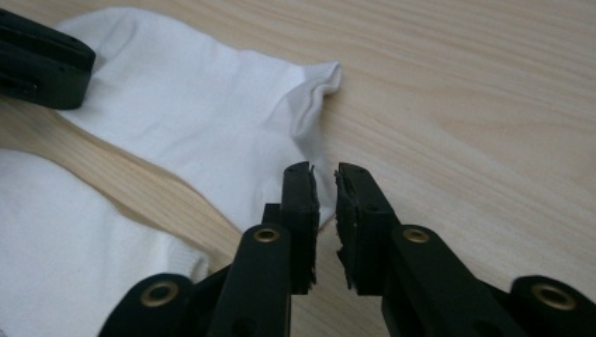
[request] Say how much deeper the surface at (44, 157) sits than the surface at (416, 289). In centimetres, please. Format: JSON
[reply] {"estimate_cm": 9.7}
[request] Say how much deeper the surface at (142, 84) sits than the surface at (305, 215). In centimetres, please. Format: JSON
[reply] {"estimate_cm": 9.4}
[request] What's the camera's distance to the surface at (249, 66)? In centimetres, please. Format: JSON
[reply] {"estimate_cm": 16.4}
[request] Distance, the surface at (249, 66) to the surface at (416, 289)? In centimetres, please. Format: JSON
[reply] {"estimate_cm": 14.0}
[request] what depth is the surface at (475, 69) at
In centimetres, please. Format: JSON
[reply] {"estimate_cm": 15.6}
[request] Would you say the surface at (127, 157) lies more than 9.5 centimetres from where the camera is? Format: JSON
[reply] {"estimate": true}
[request] Report the point-to-point distance between the surface at (142, 84) and the surface at (305, 215). In centimetres, please. Format: JSON
[reply] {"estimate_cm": 14.1}
